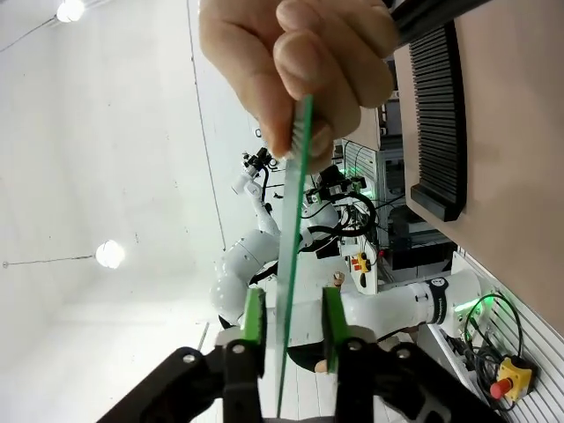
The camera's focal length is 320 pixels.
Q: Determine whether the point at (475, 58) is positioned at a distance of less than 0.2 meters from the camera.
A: no
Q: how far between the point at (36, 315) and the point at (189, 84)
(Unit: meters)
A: 4.837 meters
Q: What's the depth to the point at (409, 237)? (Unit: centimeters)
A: 201.7 centimeters
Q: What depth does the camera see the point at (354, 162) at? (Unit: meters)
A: 2.294 meters
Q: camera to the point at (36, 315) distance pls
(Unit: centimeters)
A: 425.5 centimeters
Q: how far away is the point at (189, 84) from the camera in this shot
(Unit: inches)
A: 180.3 inches
